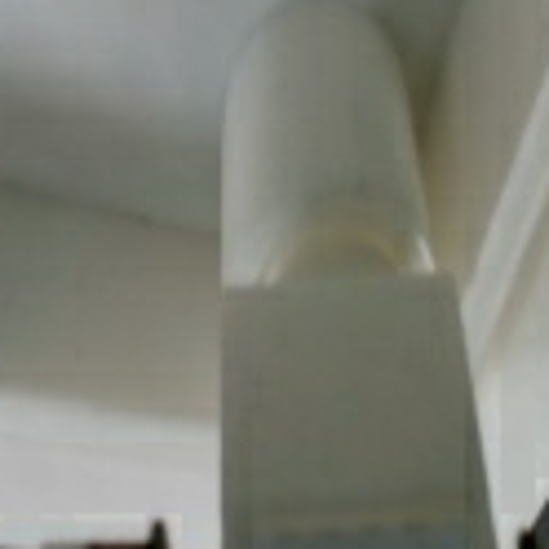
1. the depth at the held leg at 356,312? Reply in plain English.
The held leg at 356,312 sits about 7.8 cm away.
2. What depth does the camera see the panel at 15,90 at? Reply in plain English.
12.2 cm or so.
3. how far is point 174,228 from the held leg at 356,312 in real life
Reply in plain English.
They're about 6.5 cm apart.
4. Tell me if point 174,228 is nearer to the camera than 30 cm.
yep
5. Tell me how far into the scene point 458,546 sits, measured from the camera. Reply in plain English.
Approximately 6.8 cm.
6. Distance from camera to point 130,210 minus distance to point 360,444: what is it? Reply in plain English.
Around 6.2 cm, I think.
7. Looking at this photo, what's the depth of point 294,28? Reply in plain English.
It's about 11.3 cm away.
